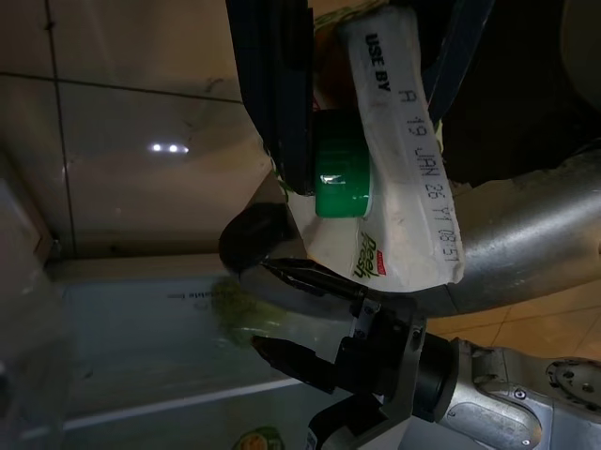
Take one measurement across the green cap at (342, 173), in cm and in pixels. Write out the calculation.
Physical size ≈ 2.5 cm
Endpoints: (341, 109), (343, 217)
Size in pixels = √((343 - 341)² + (217 - 109)²) = 108 px
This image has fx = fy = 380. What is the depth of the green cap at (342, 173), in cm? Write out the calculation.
Depth = focal length · physical size / size in pixels = 380 · 2.5 / 108 = 8.8 cm
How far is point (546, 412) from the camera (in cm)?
23.5
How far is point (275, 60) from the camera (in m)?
0.067
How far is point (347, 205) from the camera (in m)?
0.088
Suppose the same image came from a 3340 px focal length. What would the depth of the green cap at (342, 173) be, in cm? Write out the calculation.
Depth = focal length · physical size / size in pixels = 3340 · 2.5 / 108 = 77.3 cm
